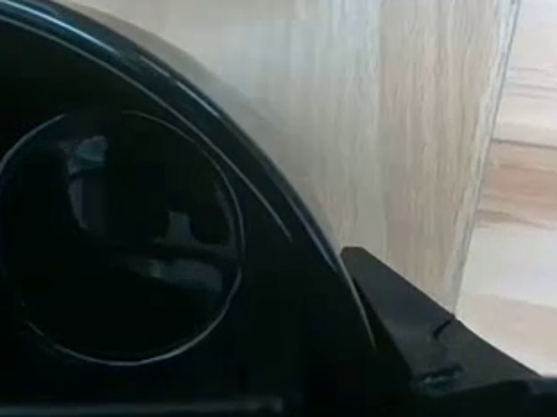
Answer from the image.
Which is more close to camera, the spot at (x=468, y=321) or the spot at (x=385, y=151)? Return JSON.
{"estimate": "spot at (x=385, y=151)"}
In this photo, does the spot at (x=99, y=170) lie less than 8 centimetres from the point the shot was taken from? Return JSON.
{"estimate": false}
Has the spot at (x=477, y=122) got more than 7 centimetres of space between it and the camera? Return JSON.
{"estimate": true}
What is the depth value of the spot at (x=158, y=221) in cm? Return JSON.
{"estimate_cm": 15.0}
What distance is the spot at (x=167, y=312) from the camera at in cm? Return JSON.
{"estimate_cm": 15.6}
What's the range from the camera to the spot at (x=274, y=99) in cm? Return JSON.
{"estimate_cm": 15.4}
